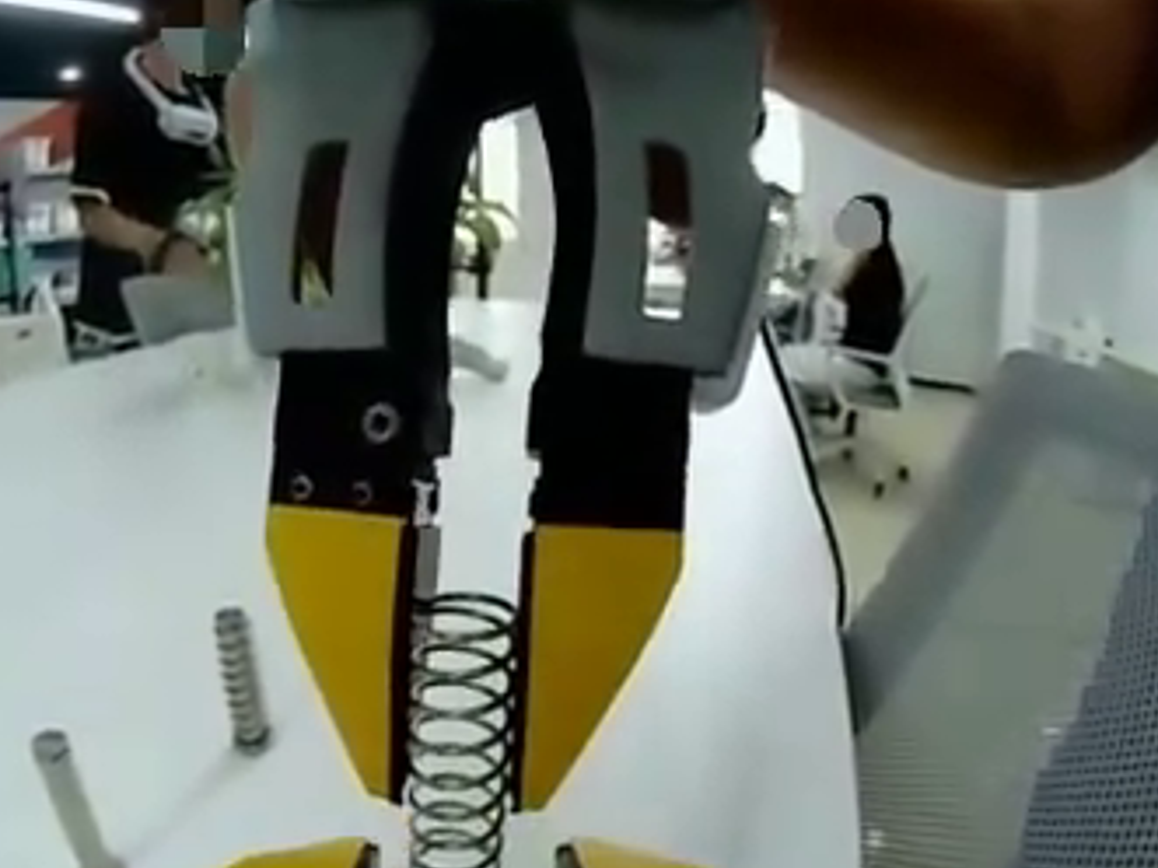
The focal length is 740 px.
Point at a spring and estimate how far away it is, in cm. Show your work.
Position in the image: (460, 729)
Edges: (412, 746), (514, 750)
Size in the image = √((514 - 412)² + (750 - 746)²) = 102 px
True size ≈ 1.6 cm
Distance from the camera = focal length × true size / size in the image = 740 × 1.6 / 102 = 11.6 cm
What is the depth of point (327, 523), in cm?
10.6
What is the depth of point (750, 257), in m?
0.101
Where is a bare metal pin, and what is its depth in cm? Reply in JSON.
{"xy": [75, 810], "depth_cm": 18.1}
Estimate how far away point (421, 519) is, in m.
0.111
